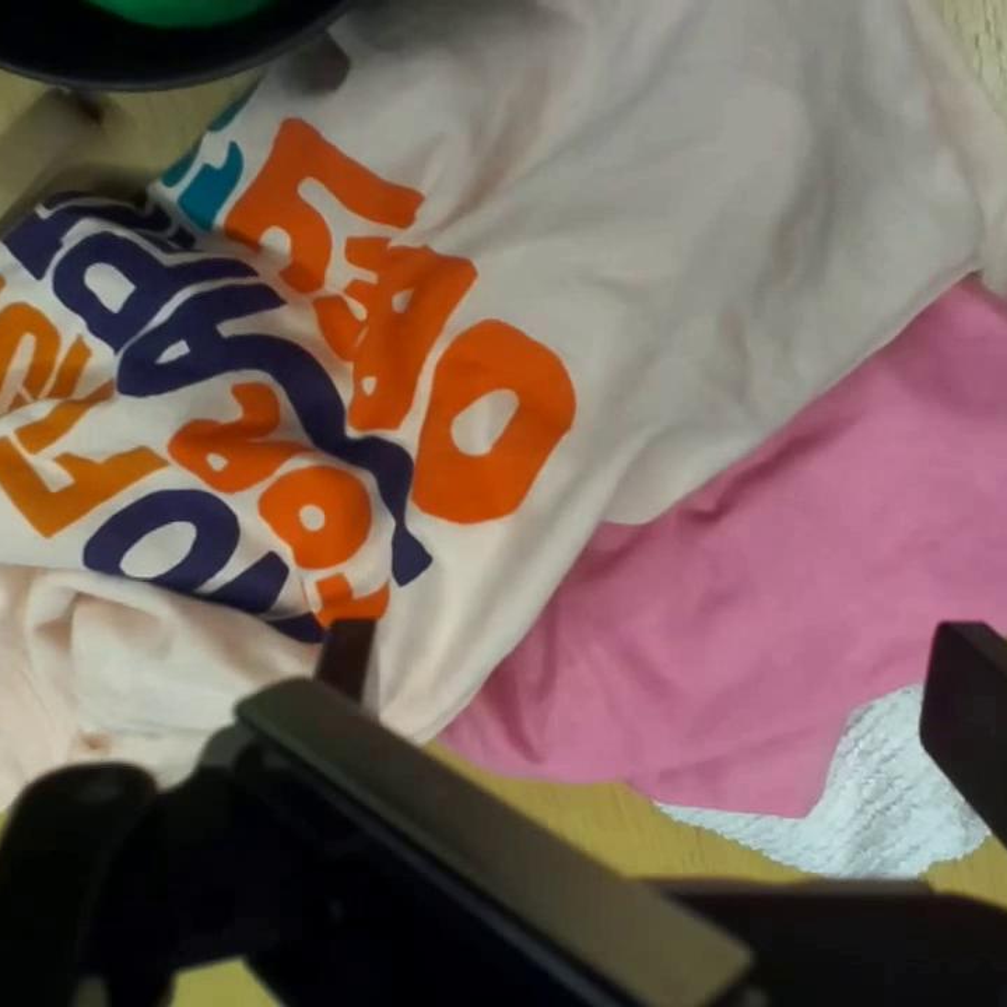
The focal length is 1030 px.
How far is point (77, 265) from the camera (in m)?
0.262
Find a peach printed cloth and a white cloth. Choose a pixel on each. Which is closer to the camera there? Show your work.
Peach printed cloth: at (529, 302), depth: about 22.5 cm
White cloth: at (873, 803), depth: about 28.4 cm
Depths: 22.5 < 28.4
Closer to the camera: peach printed cloth
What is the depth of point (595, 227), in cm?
21.9
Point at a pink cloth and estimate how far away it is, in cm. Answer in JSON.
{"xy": [823, 572], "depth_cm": 24.4}
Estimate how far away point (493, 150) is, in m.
0.228
